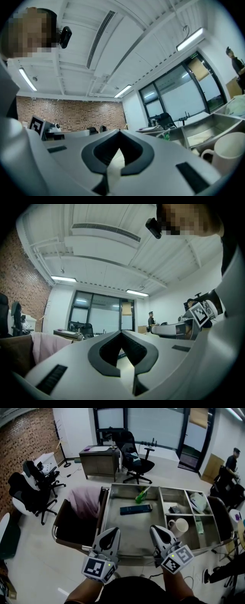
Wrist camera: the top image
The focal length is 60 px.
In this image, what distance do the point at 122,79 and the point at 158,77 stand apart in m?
1.951

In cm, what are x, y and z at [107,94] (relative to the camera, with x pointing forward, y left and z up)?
(363.1, 90.7, 20.9)

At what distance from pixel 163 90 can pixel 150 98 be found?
820 mm

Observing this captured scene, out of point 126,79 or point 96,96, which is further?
point 96,96

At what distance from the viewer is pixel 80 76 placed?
2016mm

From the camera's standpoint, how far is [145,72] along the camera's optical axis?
2739 mm

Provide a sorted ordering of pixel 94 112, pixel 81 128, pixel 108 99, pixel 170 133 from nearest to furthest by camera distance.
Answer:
pixel 170 133 < pixel 81 128 < pixel 94 112 < pixel 108 99

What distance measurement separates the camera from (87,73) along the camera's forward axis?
1972mm

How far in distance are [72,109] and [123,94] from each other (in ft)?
10.201

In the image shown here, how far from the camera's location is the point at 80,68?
1.706 meters

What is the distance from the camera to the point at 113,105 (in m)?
4.085

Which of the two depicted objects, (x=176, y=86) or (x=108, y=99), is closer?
(x=176, y=86)

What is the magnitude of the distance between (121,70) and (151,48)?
135.5cm

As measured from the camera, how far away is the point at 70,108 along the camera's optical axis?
2.624 m

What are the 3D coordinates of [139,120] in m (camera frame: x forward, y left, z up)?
(3.040, -0.871, -1.197)

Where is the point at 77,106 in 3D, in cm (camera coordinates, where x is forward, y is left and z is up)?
(285.5, 247.1, -50.1)

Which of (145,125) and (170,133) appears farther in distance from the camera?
(145,125)

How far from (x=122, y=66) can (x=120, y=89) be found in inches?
74.51

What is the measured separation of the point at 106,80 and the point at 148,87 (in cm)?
230.0

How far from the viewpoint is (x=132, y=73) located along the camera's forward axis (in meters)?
2.623

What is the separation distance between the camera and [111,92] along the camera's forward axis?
148.03 inches

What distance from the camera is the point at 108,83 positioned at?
8.338 feet

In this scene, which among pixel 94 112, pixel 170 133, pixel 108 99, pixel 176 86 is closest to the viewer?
pixel 170 133
